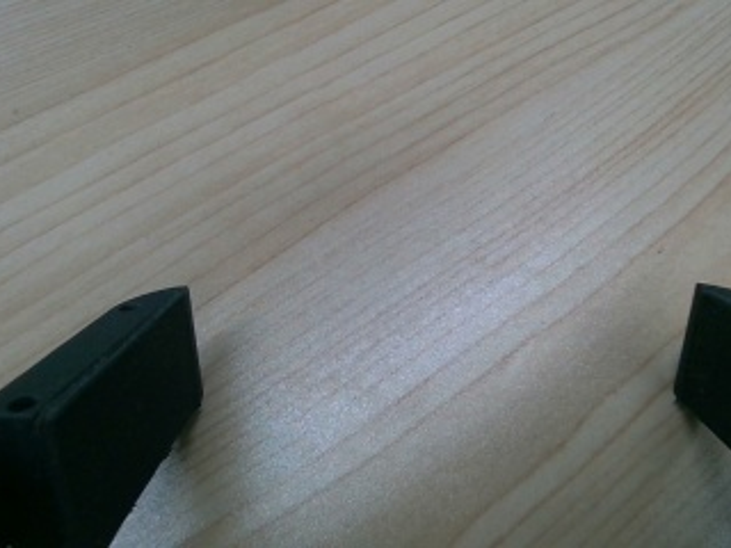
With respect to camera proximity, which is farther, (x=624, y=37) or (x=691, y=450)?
(x=624, y=37)

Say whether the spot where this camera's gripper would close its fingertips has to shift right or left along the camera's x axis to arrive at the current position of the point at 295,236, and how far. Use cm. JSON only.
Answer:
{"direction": "left", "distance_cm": 3.5}

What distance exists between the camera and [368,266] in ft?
0.470

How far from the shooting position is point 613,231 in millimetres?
144

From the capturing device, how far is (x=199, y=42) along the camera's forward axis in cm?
18.9

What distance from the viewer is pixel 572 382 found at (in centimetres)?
12.5

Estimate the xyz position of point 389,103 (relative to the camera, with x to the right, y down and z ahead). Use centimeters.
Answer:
(0.8, -5.9, 17.1)

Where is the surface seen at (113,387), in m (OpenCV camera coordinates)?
(-0.035, 0.016, 0.071)

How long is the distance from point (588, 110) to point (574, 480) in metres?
0.120

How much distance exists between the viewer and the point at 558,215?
0.148 metres

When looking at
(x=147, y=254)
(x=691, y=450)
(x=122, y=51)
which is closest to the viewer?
(x=691, y=450)

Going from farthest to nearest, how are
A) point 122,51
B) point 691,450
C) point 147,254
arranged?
point 122,51 > point 147,254 > point 691,450

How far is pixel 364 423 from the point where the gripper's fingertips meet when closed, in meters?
0.034

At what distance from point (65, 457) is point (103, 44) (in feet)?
0.592

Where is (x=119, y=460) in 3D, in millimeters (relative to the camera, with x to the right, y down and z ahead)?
(-36, 27, 73)

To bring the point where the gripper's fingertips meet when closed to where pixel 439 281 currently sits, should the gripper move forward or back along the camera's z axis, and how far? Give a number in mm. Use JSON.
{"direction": "forward", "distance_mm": 26}

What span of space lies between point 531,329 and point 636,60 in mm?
115

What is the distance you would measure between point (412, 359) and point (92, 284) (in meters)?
0.094

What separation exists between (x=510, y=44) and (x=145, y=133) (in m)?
0.136

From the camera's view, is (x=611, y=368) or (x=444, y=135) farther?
(x=444, y=135)

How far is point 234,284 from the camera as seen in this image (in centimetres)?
14.2

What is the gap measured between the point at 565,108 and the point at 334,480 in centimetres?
13.9

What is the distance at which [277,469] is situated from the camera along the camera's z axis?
11.9 centimetres

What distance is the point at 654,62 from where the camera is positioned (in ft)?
0.569

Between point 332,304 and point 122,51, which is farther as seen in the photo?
point 122,51

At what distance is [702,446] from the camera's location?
0.378 ft

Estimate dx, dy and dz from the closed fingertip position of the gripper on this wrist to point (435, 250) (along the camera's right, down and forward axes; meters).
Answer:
(0.006, -0.015, 0.031)
